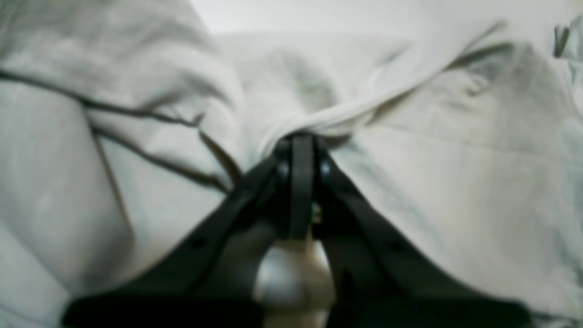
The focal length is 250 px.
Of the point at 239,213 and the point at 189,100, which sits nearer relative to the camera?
the point at 239,213

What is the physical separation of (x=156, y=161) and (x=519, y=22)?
0.296 meters

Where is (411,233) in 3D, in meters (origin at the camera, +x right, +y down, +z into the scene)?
(0.068, 0.039, 0.146)

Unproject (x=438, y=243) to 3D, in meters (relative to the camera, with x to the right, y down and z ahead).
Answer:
(0.087, 0.047, 0.151)

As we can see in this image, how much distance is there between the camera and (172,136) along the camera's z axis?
0.386 ft

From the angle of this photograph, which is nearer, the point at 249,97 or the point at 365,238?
the point at 365,238

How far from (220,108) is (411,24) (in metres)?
0.137

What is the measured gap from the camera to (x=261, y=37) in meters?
0.128

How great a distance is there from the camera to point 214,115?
118 millimetres

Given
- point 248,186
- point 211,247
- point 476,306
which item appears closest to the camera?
point 476,306

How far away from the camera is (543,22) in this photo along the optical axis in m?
0.218

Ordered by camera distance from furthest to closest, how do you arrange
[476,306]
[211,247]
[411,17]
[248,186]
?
[411,17], [248,186], [211,247], [476,306]

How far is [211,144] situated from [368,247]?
0.088 meters

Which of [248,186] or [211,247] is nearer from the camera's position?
[211,247]

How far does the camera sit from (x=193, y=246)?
2.42 inches

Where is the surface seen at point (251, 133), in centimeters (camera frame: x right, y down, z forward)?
(-2.2, -1.6, 12.0)

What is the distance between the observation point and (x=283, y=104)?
0.128 meters

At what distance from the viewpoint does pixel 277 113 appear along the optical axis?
12.5 centimetres

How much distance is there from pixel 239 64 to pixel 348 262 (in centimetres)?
10.6

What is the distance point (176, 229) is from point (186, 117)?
5.4 cm

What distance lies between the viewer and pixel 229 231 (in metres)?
0.067

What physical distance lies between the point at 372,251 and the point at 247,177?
50 millimetres

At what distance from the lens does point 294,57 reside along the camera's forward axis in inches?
5.15
